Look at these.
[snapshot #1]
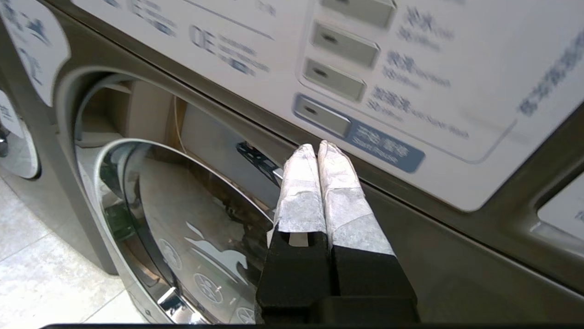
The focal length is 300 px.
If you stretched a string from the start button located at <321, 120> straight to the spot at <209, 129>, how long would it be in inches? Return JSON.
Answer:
{"value_in": 4.1}
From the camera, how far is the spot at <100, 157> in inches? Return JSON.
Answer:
{"value_in": 14.7}
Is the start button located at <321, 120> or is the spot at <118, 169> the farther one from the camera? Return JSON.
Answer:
{"value": "spot at <118, 169>"}
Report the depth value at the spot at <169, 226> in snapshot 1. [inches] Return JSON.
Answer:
{"value_in": 16.0}
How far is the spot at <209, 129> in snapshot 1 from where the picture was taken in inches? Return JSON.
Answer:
{"value_in": 8.7}
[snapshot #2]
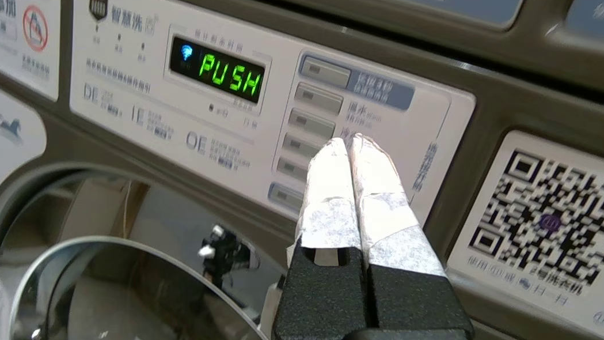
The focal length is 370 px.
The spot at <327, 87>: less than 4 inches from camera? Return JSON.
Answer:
{"value": false}
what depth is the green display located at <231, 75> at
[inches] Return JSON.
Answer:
{"value_in": 9.2}
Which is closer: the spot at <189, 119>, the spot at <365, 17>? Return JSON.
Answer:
{"value": "spot at <365, 17>"}
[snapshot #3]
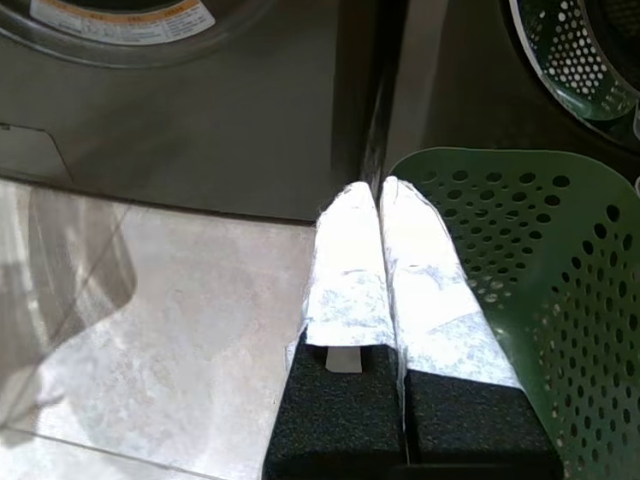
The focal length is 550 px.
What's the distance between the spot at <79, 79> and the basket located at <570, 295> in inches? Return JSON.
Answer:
{"value_in": 27.8}
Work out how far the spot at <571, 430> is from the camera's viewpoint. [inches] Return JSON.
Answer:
{"value_in": 26.5}
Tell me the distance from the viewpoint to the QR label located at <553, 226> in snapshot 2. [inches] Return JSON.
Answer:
{"value_in": 7.4}
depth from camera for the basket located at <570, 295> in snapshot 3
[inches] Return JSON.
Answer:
{"value_in": 27.3}
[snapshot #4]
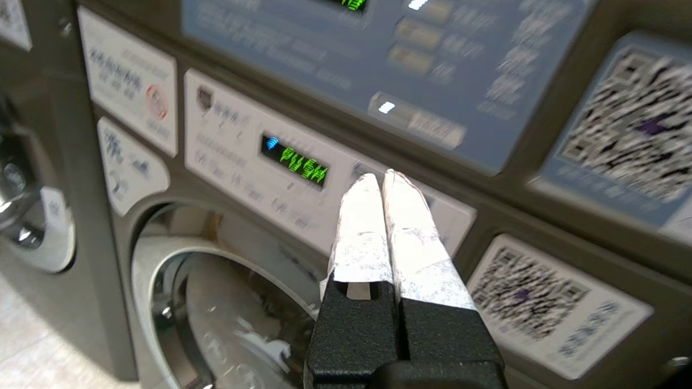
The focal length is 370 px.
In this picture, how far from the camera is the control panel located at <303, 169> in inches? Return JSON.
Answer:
{"value_in": 12.3}
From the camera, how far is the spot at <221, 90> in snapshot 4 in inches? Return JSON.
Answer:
{"value_in": 12.8}
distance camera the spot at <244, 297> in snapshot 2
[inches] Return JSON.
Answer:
{"value_in": 11.7}
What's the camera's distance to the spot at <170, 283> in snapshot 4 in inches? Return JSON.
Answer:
{"value_in": 23.1}
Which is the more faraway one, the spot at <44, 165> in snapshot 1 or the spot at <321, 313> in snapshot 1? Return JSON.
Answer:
{"value": "spot at <44, 165> in snapshot 1"}
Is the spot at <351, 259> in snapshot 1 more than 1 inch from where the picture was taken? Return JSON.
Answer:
{"value": true}
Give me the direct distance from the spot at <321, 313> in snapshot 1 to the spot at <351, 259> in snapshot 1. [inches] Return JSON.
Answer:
{"value_in": 0.7}
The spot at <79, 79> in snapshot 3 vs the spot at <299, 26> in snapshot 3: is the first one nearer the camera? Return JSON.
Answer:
{"value": false}
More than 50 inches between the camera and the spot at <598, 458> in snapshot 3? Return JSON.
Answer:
{"value": false}
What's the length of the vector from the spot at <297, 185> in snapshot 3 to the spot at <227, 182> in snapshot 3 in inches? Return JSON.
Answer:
{"value_in": 4.4}
